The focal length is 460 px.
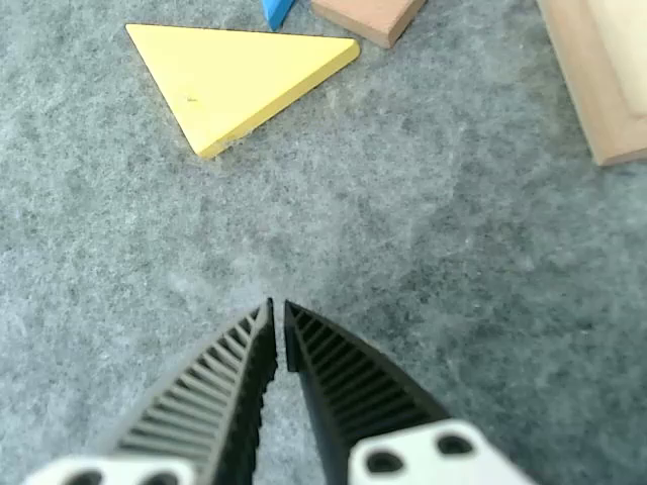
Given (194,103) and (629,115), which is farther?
(194,103)

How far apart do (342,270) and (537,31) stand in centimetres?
9.4

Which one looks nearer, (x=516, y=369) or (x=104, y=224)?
(x=516, y=369)

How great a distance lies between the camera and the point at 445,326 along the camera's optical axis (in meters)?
0.133

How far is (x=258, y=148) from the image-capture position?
157 mm

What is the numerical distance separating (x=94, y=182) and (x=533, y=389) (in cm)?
16.3

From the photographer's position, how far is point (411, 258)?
13.8 centimetres

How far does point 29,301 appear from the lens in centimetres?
17.1

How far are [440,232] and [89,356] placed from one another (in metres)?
0.127

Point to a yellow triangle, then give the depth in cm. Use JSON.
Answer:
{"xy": [235, 77], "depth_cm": 15.7}

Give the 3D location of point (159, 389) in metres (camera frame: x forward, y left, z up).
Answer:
(0.092, 0.033, -0.029)

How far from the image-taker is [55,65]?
186mm

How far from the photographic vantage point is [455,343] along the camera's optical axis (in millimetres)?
131

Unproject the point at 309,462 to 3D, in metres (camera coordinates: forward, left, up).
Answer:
(0.135, 0.004, -0.064)

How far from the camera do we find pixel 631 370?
0.393 feet

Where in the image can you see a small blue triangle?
(275, 13)

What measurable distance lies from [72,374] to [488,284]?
0.471 feet

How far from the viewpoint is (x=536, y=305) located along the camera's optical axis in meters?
0.128

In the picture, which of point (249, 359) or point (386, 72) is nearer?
point (249, 359)
